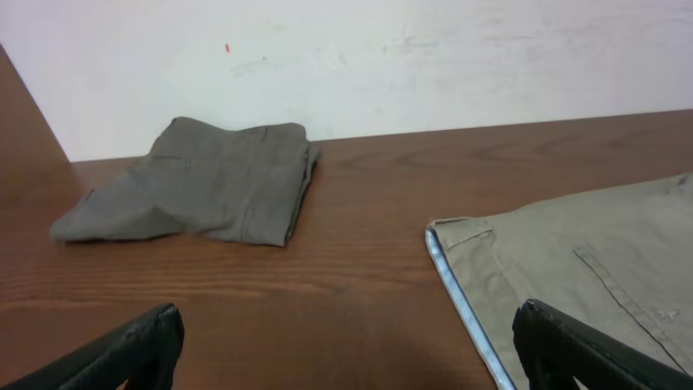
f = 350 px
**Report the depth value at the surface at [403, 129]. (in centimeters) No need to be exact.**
58 centimeters.

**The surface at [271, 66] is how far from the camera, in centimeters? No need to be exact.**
53 centimeters.

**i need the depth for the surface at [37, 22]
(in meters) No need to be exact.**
0.50 meters.

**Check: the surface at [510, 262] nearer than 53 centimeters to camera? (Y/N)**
Y.

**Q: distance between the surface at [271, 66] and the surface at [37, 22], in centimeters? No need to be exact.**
33 centimeters.

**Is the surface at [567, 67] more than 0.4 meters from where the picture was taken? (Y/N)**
Y.

